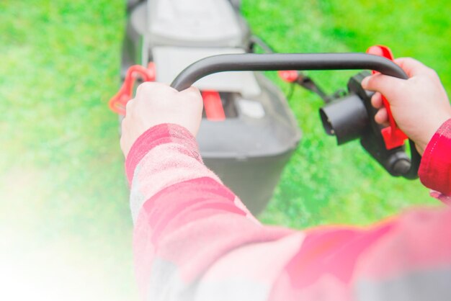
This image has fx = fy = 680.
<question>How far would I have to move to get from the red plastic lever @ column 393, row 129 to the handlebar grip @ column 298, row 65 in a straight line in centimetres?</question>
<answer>A string stretched from the red plastic lever @ column 393, row 129 to the handlebar grip @ column 298, row 65 would measure 18.5 centimetres.</answer>
